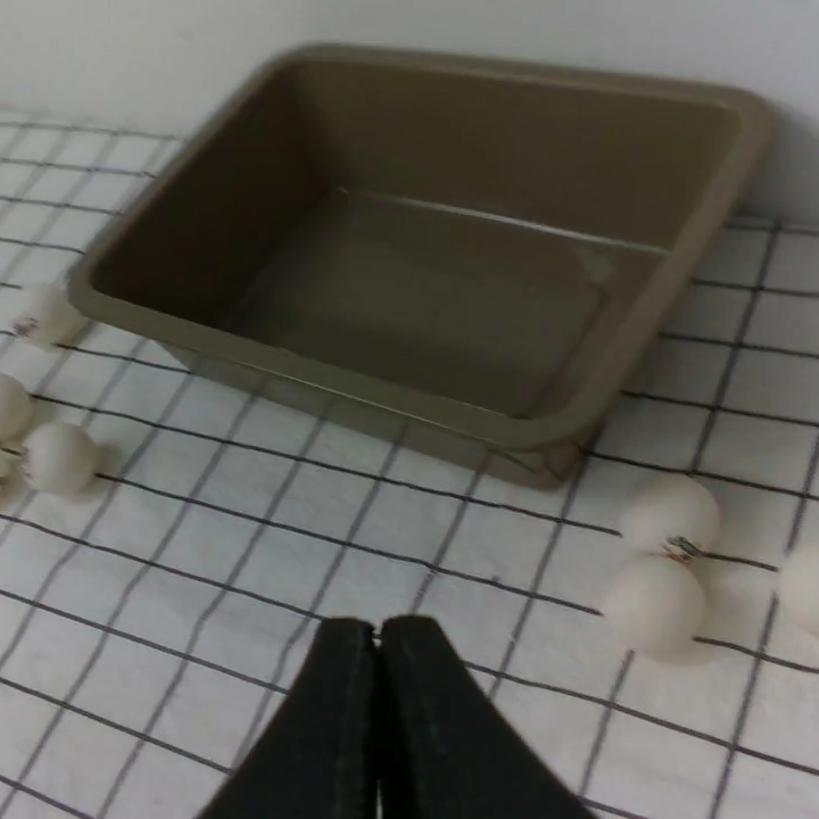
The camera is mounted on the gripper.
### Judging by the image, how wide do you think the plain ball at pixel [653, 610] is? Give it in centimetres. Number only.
3.7

